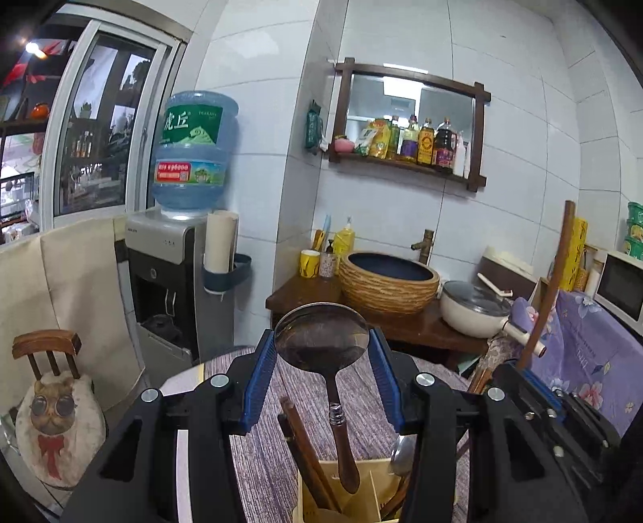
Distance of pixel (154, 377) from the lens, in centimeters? ~80.7 centimeters
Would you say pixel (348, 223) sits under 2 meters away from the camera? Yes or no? yes
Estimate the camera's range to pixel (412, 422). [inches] ~2.5 inches
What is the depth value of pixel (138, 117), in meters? ~0.565 meters
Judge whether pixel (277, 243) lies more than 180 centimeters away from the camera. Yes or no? no
